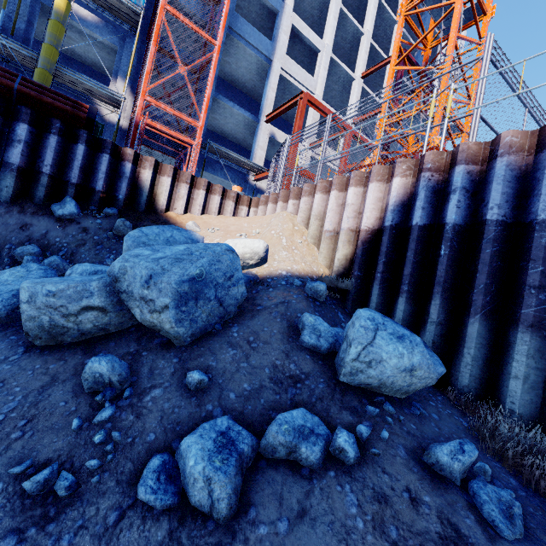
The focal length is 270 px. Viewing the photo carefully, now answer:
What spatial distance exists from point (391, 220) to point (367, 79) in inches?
1209

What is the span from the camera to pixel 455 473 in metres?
1.99

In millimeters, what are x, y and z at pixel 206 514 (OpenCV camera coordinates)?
(-417, 1502, 1701)

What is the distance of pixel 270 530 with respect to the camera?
1644mm

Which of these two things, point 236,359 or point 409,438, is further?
point 236,359

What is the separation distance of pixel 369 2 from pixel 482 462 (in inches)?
1306

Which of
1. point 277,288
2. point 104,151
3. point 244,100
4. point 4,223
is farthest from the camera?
point 244,100

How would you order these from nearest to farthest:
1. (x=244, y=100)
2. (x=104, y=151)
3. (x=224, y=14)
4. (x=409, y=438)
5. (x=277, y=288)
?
(x=409, y=438) → (x=277, y=288) → (x=104, y=151) → (x=224, y=14) → (x=244, y=100)

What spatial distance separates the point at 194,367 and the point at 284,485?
4.44 feet

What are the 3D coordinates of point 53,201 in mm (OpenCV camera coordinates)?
(-4963, -1609, 6168)

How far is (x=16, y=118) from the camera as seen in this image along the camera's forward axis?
5.71m

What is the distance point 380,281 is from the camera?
4762mm

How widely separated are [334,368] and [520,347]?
2.23 metres

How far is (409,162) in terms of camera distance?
15.8ft

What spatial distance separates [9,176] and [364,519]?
26.4ft

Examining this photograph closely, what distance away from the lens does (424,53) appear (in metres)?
13.0

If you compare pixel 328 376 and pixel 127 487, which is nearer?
pixel 127 487

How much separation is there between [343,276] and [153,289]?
3788 mm

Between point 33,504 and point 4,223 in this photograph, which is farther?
point 4,223

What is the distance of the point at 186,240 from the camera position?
207 inches

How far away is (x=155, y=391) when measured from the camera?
2.46m

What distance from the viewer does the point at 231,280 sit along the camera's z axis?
11.7 ft

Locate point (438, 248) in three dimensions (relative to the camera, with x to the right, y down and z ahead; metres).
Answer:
(2.51, -0.37, 4.16)
